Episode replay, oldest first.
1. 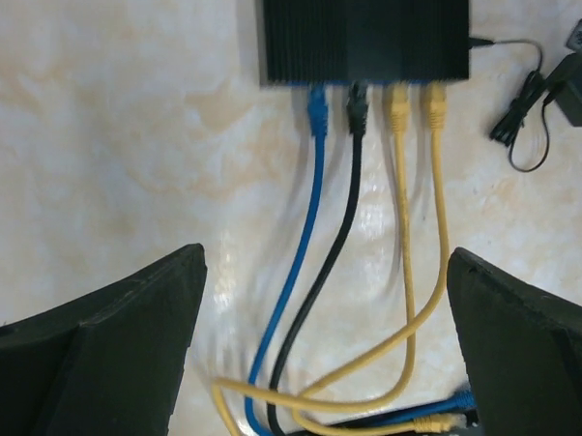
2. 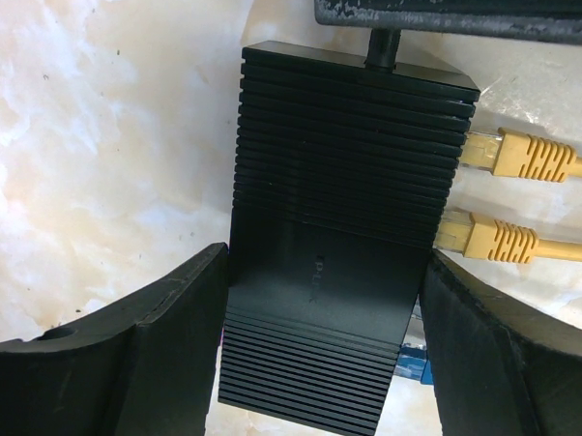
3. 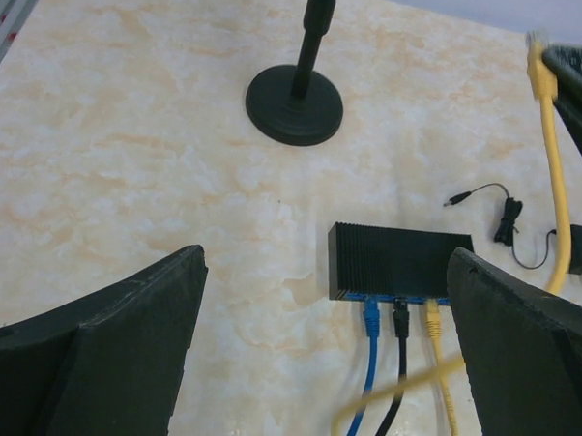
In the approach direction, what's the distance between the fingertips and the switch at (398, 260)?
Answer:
124 mm.
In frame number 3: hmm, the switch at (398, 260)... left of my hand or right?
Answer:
Right.
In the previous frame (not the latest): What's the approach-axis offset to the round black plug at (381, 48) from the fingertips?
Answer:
22 mm.
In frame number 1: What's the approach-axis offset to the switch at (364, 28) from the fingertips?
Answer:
167 mm.
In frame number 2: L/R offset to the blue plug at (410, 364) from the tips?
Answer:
Right: 34 mm.
